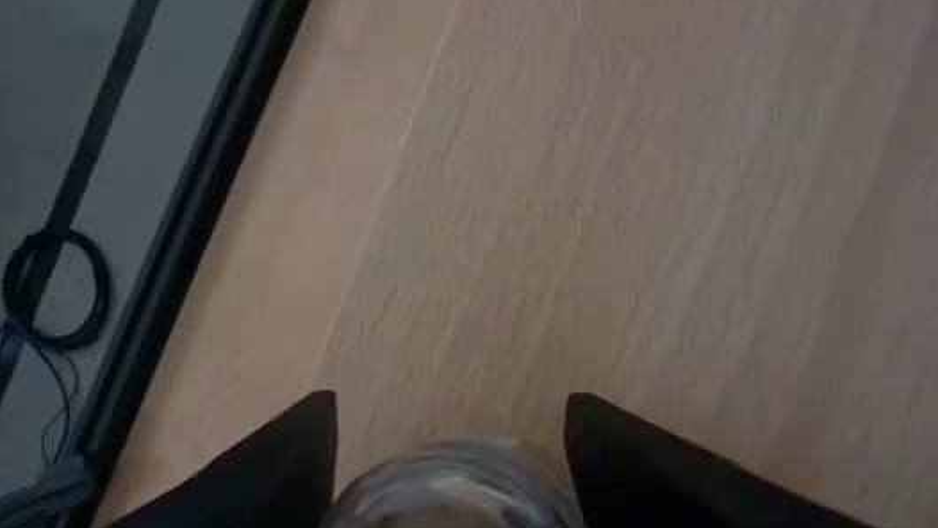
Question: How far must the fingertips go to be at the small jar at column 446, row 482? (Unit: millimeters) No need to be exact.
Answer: Approximately 34 mm.

